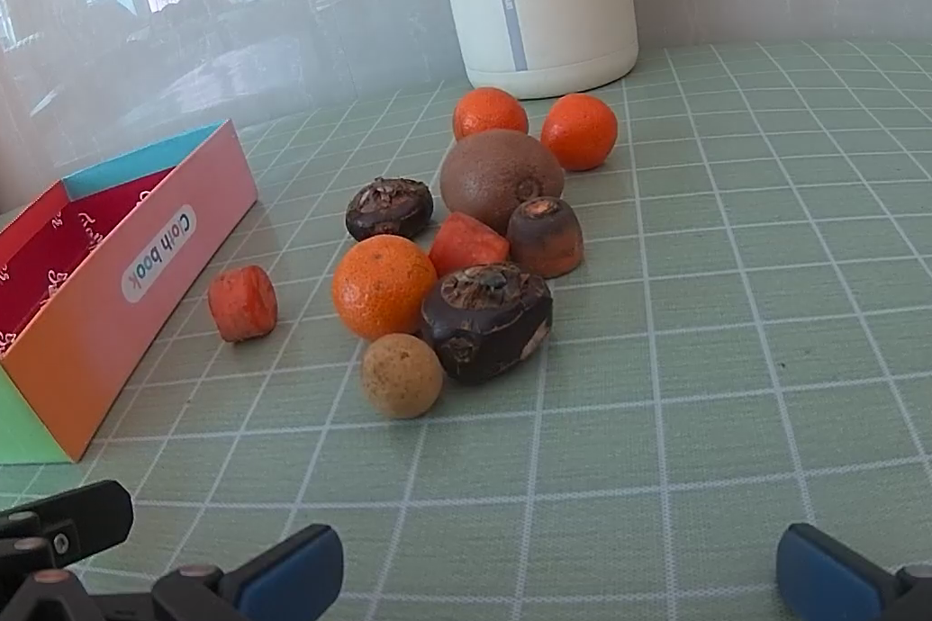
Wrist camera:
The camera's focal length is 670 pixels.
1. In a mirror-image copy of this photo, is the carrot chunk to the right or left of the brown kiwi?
Right.
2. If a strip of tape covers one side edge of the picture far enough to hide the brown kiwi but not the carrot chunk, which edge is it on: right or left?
Right.
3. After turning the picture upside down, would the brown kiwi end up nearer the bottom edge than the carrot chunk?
Yes.
